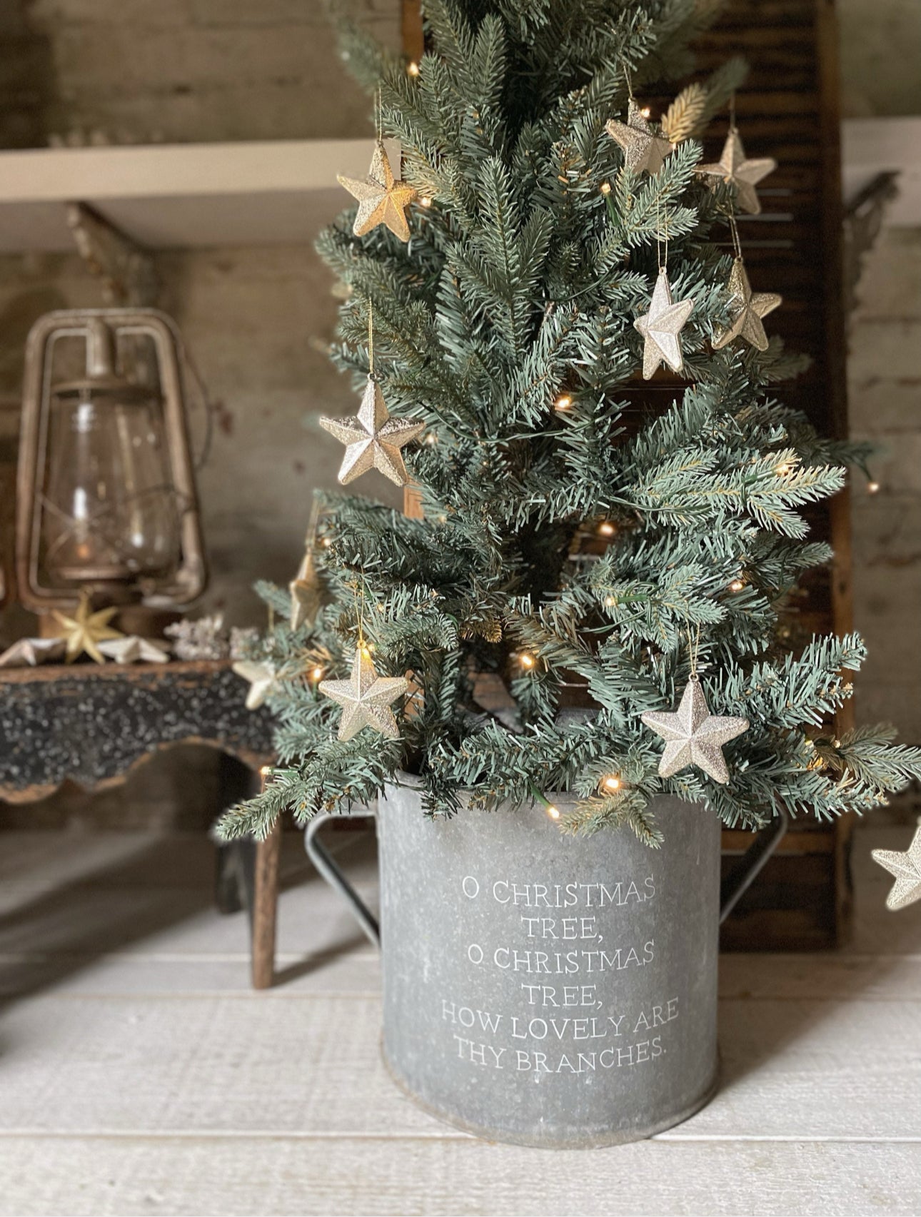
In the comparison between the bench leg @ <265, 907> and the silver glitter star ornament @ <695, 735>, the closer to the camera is the silver glitter star ornament.
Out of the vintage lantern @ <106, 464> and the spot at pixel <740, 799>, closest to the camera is the spot at pixel <740, 799>.
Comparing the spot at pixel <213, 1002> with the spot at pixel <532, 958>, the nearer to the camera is the spot at pixel <532, 958>.
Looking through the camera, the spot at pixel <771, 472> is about 1.1 meters away.
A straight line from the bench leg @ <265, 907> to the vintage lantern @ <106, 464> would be 0.5 meters long.
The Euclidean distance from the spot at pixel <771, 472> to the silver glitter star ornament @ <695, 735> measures 0.2 meters.
